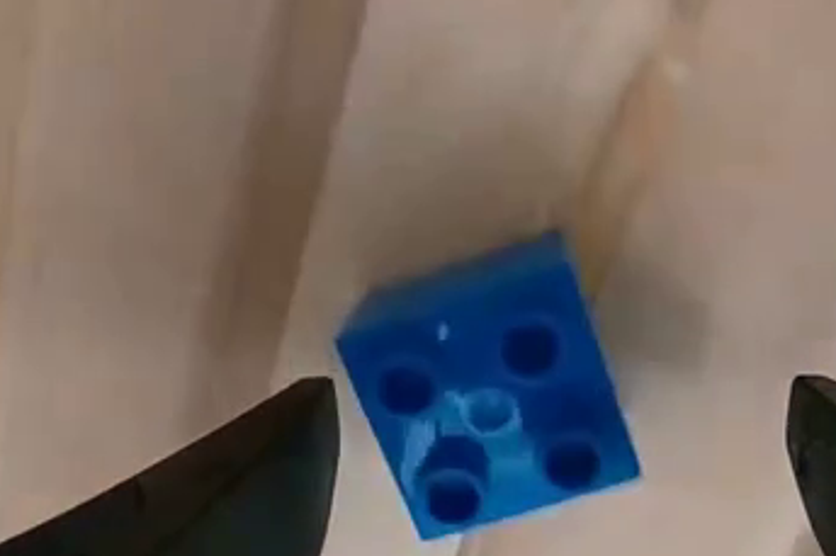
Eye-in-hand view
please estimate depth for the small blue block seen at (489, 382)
Roughly 9.9 cm from the viewpoint.
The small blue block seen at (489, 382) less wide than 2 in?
Yes
